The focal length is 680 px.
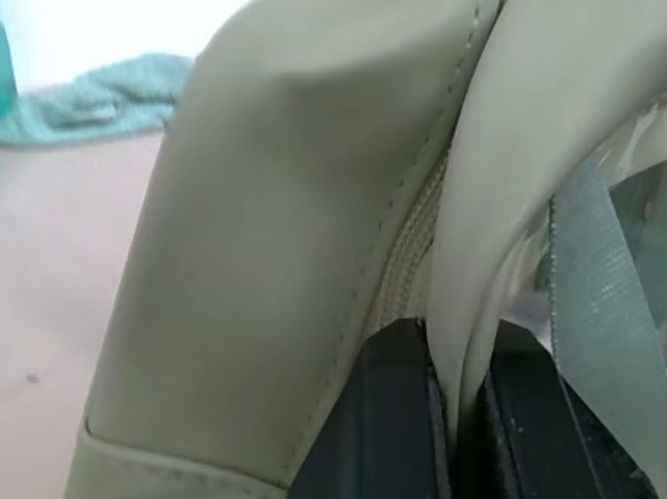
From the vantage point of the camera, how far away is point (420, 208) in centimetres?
9.9

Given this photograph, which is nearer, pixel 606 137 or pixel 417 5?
pixel 606 137

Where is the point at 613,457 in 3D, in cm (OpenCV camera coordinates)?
(2.7, 2.0, 6.1)

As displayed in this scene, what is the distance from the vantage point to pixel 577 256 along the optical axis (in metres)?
0.09

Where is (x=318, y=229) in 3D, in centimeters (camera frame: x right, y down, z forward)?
(-0.2, -0.3, 10.5)

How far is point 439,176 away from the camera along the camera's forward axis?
0.10 m

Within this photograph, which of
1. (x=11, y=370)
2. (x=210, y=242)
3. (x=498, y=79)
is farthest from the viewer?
(x=11, y=370)

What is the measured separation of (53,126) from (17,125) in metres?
0.03

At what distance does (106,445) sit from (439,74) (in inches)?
3.23

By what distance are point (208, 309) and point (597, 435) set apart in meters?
0.07

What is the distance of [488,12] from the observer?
0.10m

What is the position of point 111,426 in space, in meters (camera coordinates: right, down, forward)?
(-0.038, 0.030, 0.116)

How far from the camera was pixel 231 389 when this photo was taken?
0.11m

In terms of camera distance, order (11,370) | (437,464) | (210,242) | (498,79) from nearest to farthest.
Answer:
(437,464) → (498,79) → (210,242) → (11,370)

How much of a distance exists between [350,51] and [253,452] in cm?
6.4

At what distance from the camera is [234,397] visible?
0.357ft

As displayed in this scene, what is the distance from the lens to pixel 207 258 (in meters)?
0.11

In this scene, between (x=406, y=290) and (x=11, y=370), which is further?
(x=11, y=370)

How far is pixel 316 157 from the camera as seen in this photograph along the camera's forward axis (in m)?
0.10

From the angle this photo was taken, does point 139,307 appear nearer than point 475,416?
No

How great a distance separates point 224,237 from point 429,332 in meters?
0.04

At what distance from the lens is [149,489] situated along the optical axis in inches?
4.48

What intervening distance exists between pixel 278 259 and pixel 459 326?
4.1cm
